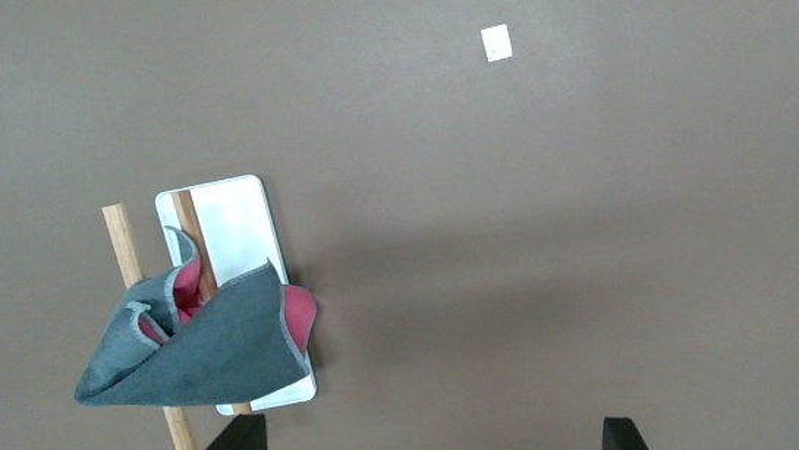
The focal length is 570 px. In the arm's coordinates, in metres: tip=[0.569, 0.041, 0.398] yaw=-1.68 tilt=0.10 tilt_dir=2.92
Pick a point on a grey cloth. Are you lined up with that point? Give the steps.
Grey cloth: pixel (232, 353)
Going straight down, the gripper lands at: (468, 197)
Gap right in the image: about -0.178 m
Gap up in the image: about -0.091 m
Image right, in the arm's axes = (cos(yaw), sin(yaw)) = (cos(-1.68), sin(-1.68)) = (-0.109, -0.994)
Image up, in the arm's axes = (-sin(yaw), cos(yaw)) = (0.994, -0.109)
Move = gap right * image right + gap up * image up = -0.178 * (-0.109, -0.994) + (-0.091) * (0.994, -0.109) = (-0.071, 0.187) m
New position = tip + move = (0.569, 0.041) + (-0.071, 0.187) = (0.498, 0.228) m
Length of the move = sqrt((-0.071)^2 + 0.187^2) = 0.200 m
Lined up (within 0.02 m)? 0.200 >= 0.02, so no
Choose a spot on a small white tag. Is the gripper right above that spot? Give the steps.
Small white tag: pixel (496, 41)
Going straight down, the gripper lands at: (468, 197)
Gap right in the image: about 0.030 m
Gap up in the image: about 0.150 m
Image right, in the arm's axes = (cos(yaw), sin(yaw)) = (cos(-1.68), sin(-1.68)) = (-0.109, -0.994)
Image up, in the arm's axes = (-sin(yaw), cos(yaw)) = (0.994, -0.109)
Move = gap right * image right + gap up * image up = 0.030 * (-0.109, -0.994) + 0.150 * (0.994, -0.109) = (0.146, -0.046) m
New position = tip + move = (0.569, 0.041) + (0.146, -0.046) = (0.715, -0.005) m
Length of the move = sqrt(0.146^2 + (-0.046)^2) = 0.153 m
Lined up (within 0.02 m)? 0.153 >= 0.02, so no
